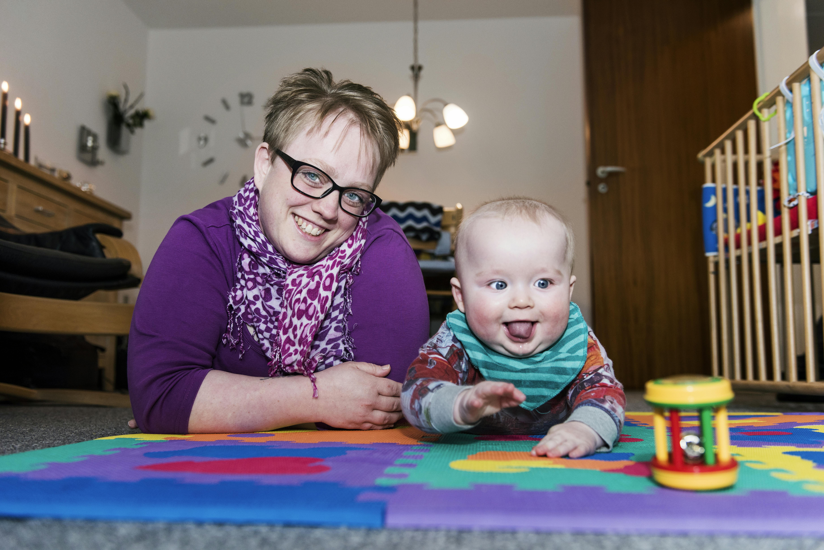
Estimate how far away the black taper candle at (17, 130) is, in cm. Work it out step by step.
Opposite edges: (18, 97), (16, 156)
Actual size ~ 27.4 cm
Size in pixels = sqrt((18 - 16)**2 + (156 - 97)**2) = 59 px
Focal length ~ 570 px
Distance = focal length * actual size / size in pixels = 570 * 27.4 / 59 = 264.7 cm
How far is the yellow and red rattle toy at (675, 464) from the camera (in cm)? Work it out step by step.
Opposite edges: (690, 375), (690, 489)
Actual size ~ 10.7 cm
Size in pixels = 489 - 375 = 114 px
Distance = focal length * actual size / size in pixels = 570 * 10.7 / 114 = 53.5 cm
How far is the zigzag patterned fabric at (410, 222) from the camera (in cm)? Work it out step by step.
Opposite edges: (379, 207), (442, 216)
Actual size ~ 34.3 cm
Size in pixels = sqrt((442 - 379)**2 + (216 - 207)**2) = 64 px
Distance = focal length * actual size / size in pixels = 570 * 34.3 / 64 = 305.5 cm
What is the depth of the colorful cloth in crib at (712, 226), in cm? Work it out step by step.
Opposite edges: (713, 183), (713, 255)
Actual size ~ 30.3 cm
Size in pixels = 255 - 183 = 72 px
Distance = focal length * actual size / size in pixels = 570 * 30.3 / 72 = 239.9 cm
